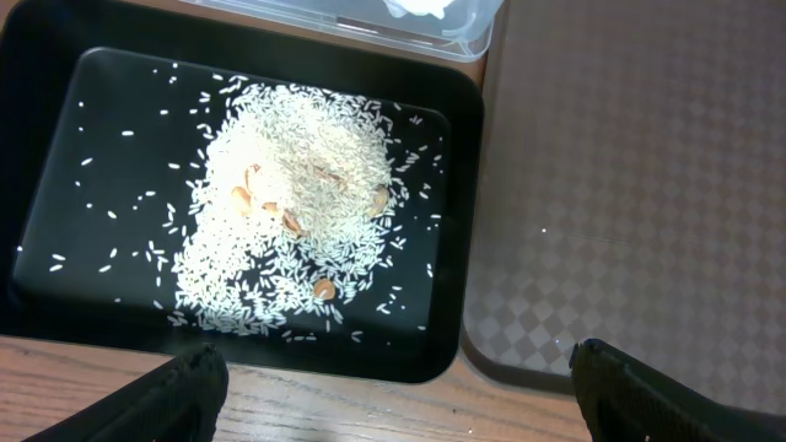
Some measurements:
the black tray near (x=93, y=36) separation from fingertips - 28 centimetres
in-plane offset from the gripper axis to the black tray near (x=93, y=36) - left 19 centimetres, then up 7 centimetres
